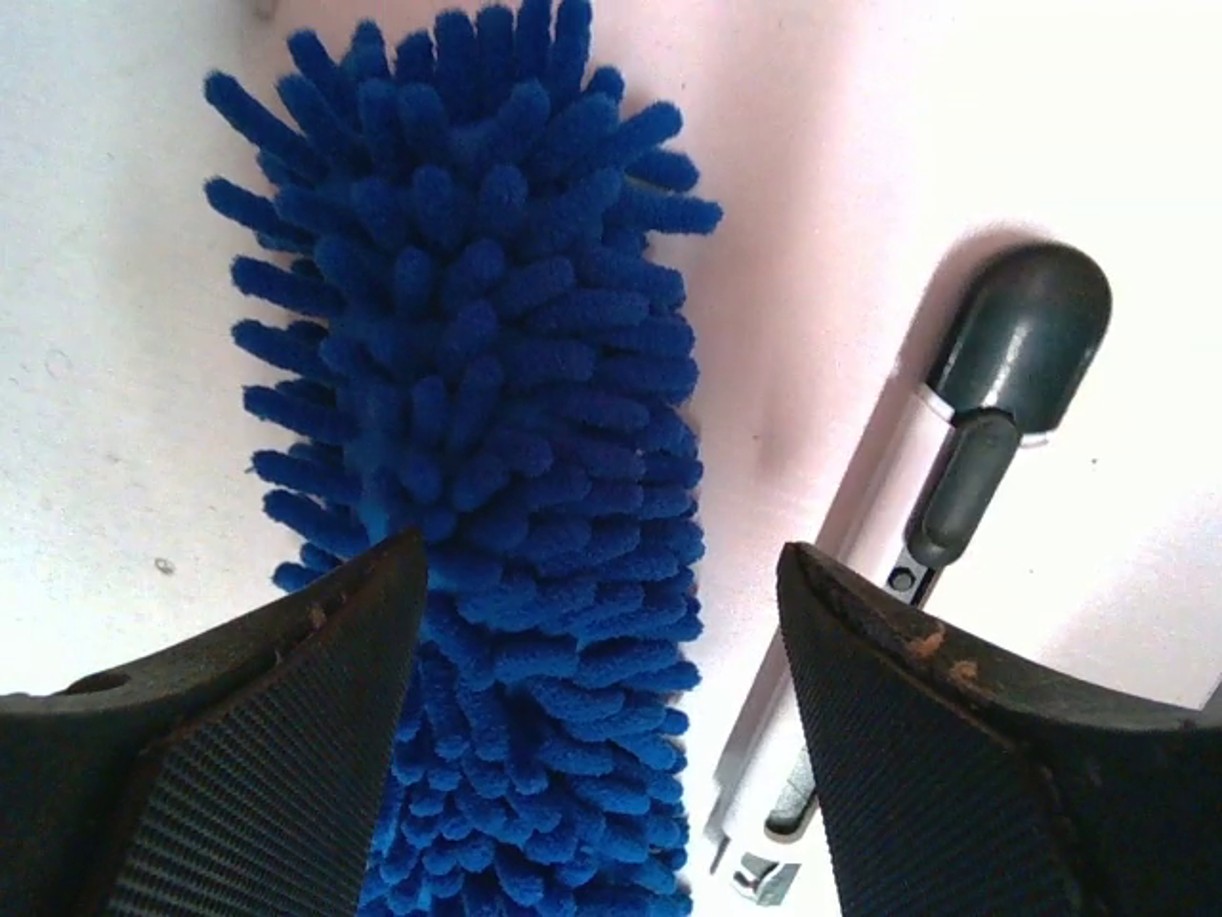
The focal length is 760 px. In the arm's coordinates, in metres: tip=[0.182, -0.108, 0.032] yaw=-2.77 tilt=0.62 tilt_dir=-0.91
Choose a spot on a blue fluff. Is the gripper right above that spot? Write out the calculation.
Blue fluff: pixel (482, 348)
Spot straight below the gripper: (601, 554)
Error right in the image: about -0.021 m
Error up in the image: about 0.040 m
Image right, in the arm's axes = (cos(yaw), sin(yaw)) = (cos(-2.77), sin(-2.77)) = (-0.932, -0.363)
Image up, in the arm's axes = (-sin(yaw), cos(yaw)) = (0.363, -0.932)
Move = error right * image right + error up * image up = -0.021 * (-0.932, -0.363) + 0.040 * (0.363, -0.932) = (0.034, -0.030) m
Target = tip + move = (0.182, -0.108) + (0.034, -0.030) = (0.216, -0.138) m
Distance to move = sqrt(0.034^2 + (-0.030)^2) = 0.045 m
Lined up (within 0.02 m)? 0.045 >= 0.02, so no
